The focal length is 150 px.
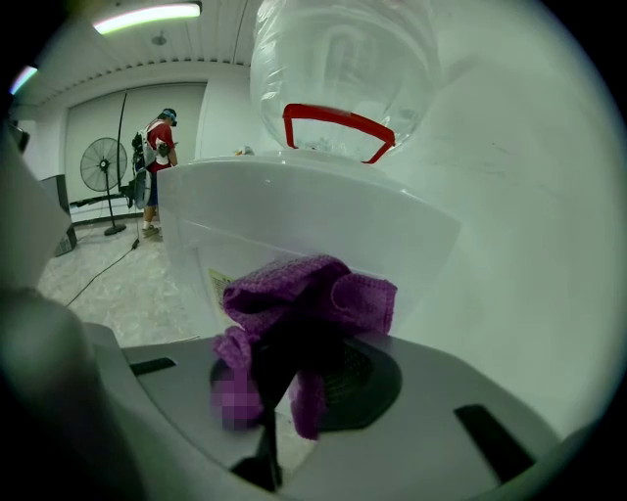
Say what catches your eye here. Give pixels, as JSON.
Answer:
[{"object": "upturned clear bottle", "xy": [343, 68]}, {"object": "floor fan", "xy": [104, 166]}, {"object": "white water dispenser", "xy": [294, 211]}, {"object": "bunched purple cloth", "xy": [303, 294]}]

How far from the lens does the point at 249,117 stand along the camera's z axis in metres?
2.040

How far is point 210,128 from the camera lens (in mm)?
1875

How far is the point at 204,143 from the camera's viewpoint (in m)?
1.958
